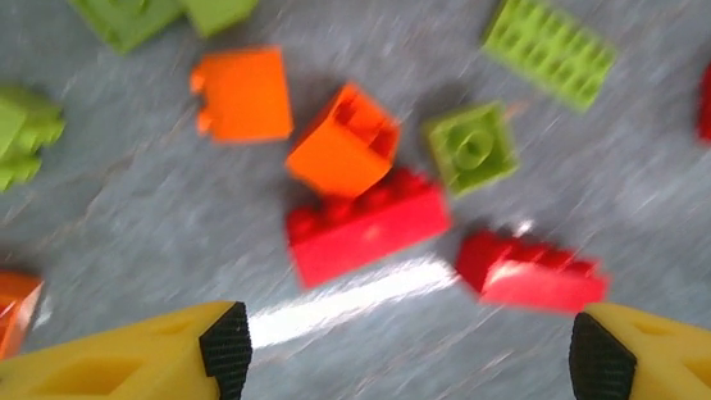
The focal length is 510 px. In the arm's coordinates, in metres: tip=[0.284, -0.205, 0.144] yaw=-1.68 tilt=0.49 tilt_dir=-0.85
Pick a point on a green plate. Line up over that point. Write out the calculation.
Green plate: at (548, 46)
Where the gripper would land: (315, 200)
Gap right in the image ≈ 0.109 m
Gap up in the image ≈ 0.062 m
Image right, in the arm's axes = (cos(yaw), sin(yaw)) = (cos(-1.68), sin(-1.68)) = (-0.109, -0.994)
Image up, in the arm's axes = (-sin(yaw), cos(yaw)) = (0.994, -0.109)
Move = gap right × image right + gap up × image up = 0.109 × (-0.109, -0.994) + 0.062 × (0.994, -0.109) = (0.050, -0.115) m
New position = tip + move = (0.284, -0.205) + (0.050, -0.115) = (0.334, -0.320) m
Distance to move = √(0.050² + (-0.115)²) = 0.125 m
Lined up already (within 0.02 m)? 0.125 ≥ 0.02, so no
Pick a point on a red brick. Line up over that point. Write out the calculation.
Red brick: at (365, 222)
Where the gripper would land: (315, 200)
Gap right in the image ≈ 0.017 m
Gap up in the image ≈ -0.006 m
Image right, in the arm's axes = (cos(yaw), sin(yaw)) = (cos(-1.68), sin(-1.68)) = (-0.109, -0.994)
Image up, in the arm's axes = (-sin(yaw), cos(yaw)) = (0.994, -0.109)
Move = gap right × image right + gap up × image up = 0.017 × (-0.109, -0.994) + (-0.006) × (0.994, -0.109) = (-0.008, -0.016) m
New position = tip + move = (0.284, -0.205) + (-0.008, -0.016) = (0.276, -0.221) m
Distance to move = √((-0.008)² + (-0.016)²) = 0.018 m
Lined up already (within 0.02 m)? 0.018 < 0.02, so yes
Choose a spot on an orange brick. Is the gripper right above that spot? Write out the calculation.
Orange brick: at (340, 142)
Where the gripper would land: (315, 200)
Gap right in the image ≈ 0.008 m
Gap up in the image ≈ 0.024 m
Image right, in the arm's axes = (cos(yaw), sin(yaw)) = (cos(-1.68), sin(-1.68)) = (-0.109, -0.994)
Image up, in the arm's axes = (-sin(yaw), cos(yaw)) = (0.994, -0.109)
Move = gap right × image right + gap up × image up = 0.008 × (-0.109, -0.994) + 0.024 × (0.994, -0.109) = (0.023, -0.011) m
New position = tip + move = (0.284, -0.205) + (0.023, -0.011) = (0.307, -0.216) m
Distance to move = √(0.023² + (-0.011)²) = 0.025 m
Lined up (within 0.02 m)? 0.025 ≥ 0.02, so no
